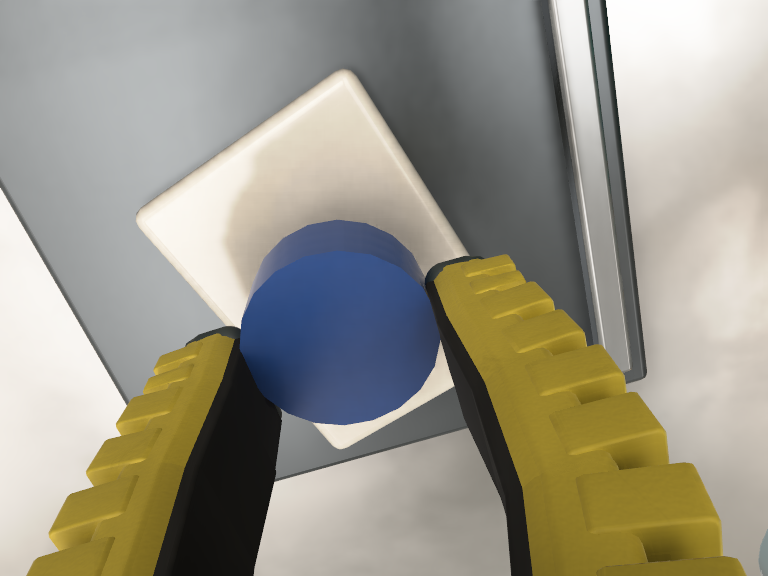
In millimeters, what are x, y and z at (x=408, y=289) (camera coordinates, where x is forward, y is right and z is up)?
(127, 5, 0)

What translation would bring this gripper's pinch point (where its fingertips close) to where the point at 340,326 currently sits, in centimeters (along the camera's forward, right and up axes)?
(-0.9, -0.2, 0.8)

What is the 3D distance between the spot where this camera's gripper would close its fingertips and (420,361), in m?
0.017

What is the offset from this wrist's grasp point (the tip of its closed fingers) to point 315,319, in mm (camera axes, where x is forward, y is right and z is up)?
(-11, -7, 10)

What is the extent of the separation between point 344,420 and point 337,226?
0.045 meters

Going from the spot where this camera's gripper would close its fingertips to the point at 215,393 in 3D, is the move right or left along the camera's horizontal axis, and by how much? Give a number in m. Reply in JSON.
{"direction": "left", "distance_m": 0.025}

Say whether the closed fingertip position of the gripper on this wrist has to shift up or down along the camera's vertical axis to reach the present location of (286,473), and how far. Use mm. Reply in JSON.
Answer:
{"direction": "down", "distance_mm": 49}

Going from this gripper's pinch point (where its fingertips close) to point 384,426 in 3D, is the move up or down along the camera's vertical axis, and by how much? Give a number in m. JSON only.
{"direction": "down", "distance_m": 0.031}

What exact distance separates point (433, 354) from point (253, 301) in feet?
0.136

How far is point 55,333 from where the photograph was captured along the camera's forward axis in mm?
192

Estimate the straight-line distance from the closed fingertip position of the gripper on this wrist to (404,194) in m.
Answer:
0.050

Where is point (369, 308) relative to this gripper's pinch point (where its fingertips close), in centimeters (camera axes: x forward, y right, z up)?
(-1.1, 0.5, 1.2)

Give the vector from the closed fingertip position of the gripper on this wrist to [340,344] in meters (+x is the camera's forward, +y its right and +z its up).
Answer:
(-0.008, -0.002, 0.004)

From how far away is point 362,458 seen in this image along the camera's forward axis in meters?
0.223

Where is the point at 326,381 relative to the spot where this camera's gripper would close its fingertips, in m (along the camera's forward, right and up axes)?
(-0.004, -0.005, -0.005)

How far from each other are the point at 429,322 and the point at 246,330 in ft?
0.130

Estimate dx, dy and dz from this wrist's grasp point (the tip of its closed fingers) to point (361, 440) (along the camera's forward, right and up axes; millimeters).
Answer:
(67, 0, -36)

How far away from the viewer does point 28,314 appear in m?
0.189

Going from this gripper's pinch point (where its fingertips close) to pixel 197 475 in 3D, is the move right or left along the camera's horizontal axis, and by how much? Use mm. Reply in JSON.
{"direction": "left", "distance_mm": 22}

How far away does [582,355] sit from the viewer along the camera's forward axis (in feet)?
0.296
